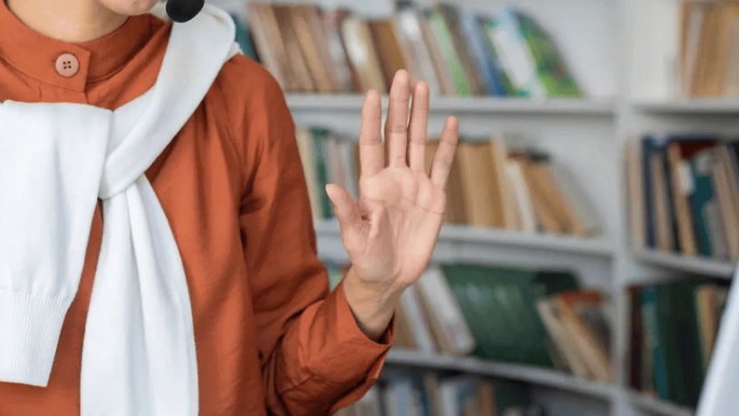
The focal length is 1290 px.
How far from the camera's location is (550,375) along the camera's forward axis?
3.52m

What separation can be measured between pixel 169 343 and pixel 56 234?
16cm

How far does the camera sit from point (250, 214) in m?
1.45

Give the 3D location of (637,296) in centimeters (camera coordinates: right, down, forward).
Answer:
(65, 21, 331)

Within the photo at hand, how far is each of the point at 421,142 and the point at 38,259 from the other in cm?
37

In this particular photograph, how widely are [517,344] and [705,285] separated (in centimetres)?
59

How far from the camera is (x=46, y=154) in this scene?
123 centimetres

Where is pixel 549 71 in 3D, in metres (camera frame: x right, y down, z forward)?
(0.49, -0.38, 3.61)

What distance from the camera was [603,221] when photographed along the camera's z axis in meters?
3.72

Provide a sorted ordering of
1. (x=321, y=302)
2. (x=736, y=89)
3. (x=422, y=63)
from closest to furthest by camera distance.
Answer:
(x=321, y=302) < (x=736, y=89) < (x=422, y=63)

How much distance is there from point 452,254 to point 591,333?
0.60m

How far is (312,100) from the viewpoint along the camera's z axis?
365 cm

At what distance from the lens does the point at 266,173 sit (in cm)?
146

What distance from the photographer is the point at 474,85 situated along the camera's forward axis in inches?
144

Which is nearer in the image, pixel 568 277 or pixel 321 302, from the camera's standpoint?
pixel 321 302

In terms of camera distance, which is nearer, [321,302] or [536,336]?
[321,302]

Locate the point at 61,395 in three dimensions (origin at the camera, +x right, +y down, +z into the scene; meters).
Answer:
(-0.30, 0.18, 1.25)

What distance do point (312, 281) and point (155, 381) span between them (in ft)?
0.87

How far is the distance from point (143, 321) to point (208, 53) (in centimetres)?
33

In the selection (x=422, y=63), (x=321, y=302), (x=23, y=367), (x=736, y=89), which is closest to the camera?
(x=23, y=367)

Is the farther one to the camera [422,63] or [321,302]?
[422,63]

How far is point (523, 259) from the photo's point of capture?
381cm

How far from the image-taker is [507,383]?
367 cm
